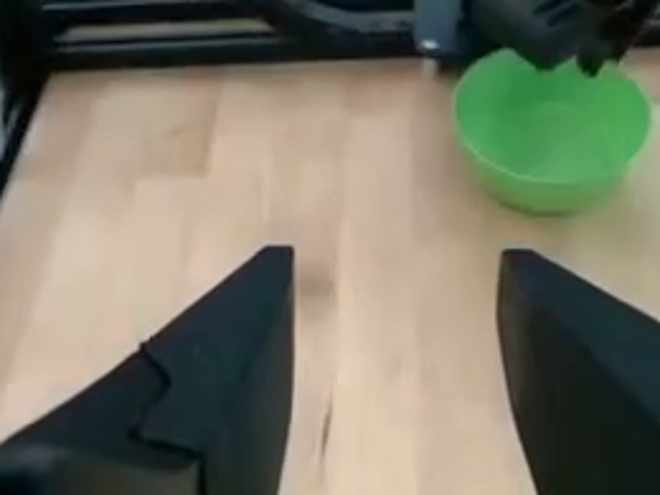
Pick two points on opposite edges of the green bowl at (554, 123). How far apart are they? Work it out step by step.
Physical size ≈ 11.3 cm
Opposite edges: (456, 123), (639, 149)
Size in the image = √((639 − 456)² + (149 − 123)²) = 185 px
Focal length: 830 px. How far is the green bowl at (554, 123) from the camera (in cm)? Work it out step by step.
Distance = focal length × physical size / size in the image = 830 × 11.3 / 185 = 50.7 cm
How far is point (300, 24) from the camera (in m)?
0.600
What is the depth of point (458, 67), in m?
0.600
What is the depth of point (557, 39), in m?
0.391
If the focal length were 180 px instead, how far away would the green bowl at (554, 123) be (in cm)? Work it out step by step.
Distance = focal length × physical size / size in the image = 180 × 11.3 / 185 = 11.0 cm
